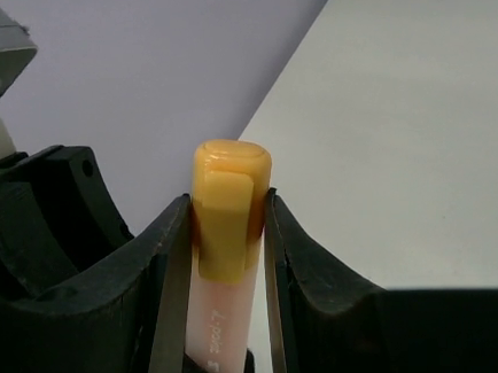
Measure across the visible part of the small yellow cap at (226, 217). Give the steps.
Actual span ≈ 4.6 cm
Edges: (220, 282), (234, 141)
Span in the image = √((234 − 220)² + (282 − 141)²) = 142 px
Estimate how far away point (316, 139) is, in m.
0.507
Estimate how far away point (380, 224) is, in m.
0.388
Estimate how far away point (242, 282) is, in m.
0.149
